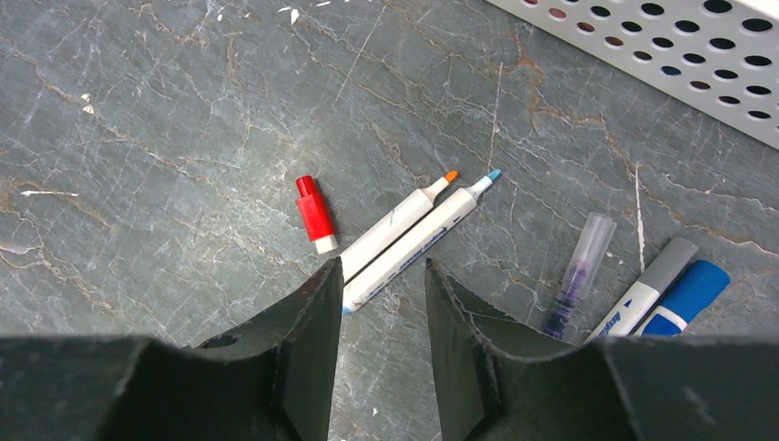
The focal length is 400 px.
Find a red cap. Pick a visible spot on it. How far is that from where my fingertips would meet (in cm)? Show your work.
Where the fingertips would meet: at (383, 266), depth ≈ 15.0 cm
Red cap: at (312, 207), depth ≈ 20.3 cm
Forward = object depth - fingertip depth = 20.3 - 15.0 = 5.3 cm
Right of the fingertips ≈ -3.7 cm
Down from the fingertips ≈ -2.4 cm
Straight-line distance = √(forward² + right² + down²) = √(5.3² + (-3.7)² + (-2.4)²) = 6.9 cm
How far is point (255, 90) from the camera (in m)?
0.22
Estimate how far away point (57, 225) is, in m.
0.22
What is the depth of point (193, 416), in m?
0.04
